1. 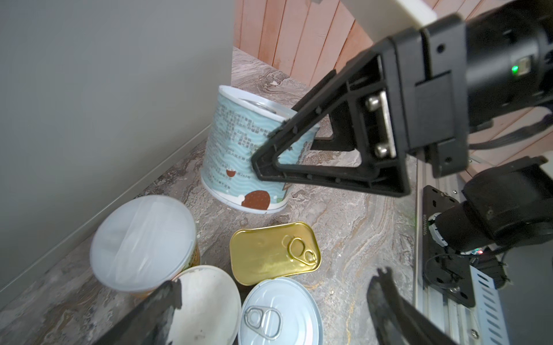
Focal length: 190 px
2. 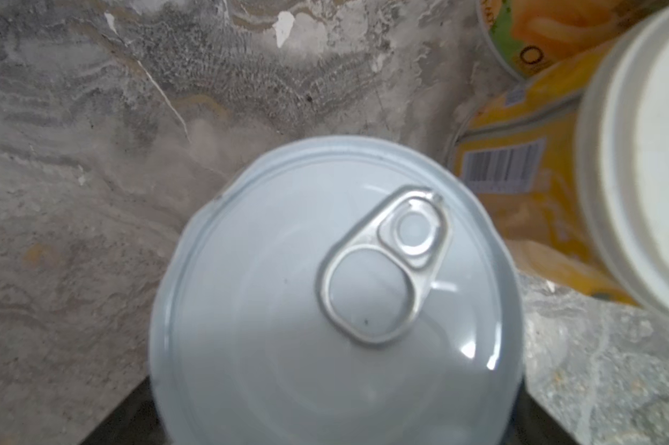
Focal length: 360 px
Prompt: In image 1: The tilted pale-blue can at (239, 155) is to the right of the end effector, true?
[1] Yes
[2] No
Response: [2]

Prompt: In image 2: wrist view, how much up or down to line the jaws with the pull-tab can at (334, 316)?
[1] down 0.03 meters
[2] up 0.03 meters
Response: [2]

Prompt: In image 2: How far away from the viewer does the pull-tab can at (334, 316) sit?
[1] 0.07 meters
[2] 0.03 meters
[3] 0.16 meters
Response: [1]

